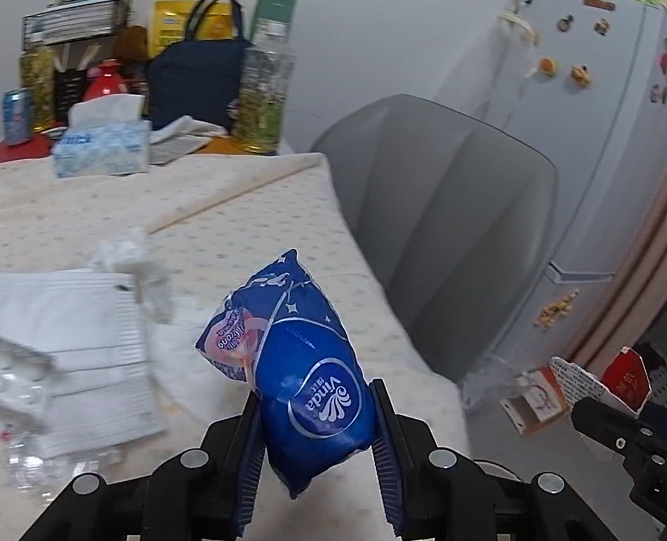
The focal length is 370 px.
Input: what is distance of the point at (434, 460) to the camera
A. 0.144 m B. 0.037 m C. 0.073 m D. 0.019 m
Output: C.
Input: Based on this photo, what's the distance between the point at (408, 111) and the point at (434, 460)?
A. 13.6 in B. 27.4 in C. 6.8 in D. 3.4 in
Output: B.
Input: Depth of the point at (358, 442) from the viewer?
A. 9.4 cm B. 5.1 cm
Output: A.
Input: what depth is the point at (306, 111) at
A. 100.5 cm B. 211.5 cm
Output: A.
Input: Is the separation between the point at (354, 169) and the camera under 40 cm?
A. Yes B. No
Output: B.
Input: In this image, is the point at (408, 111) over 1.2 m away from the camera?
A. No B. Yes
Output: A.
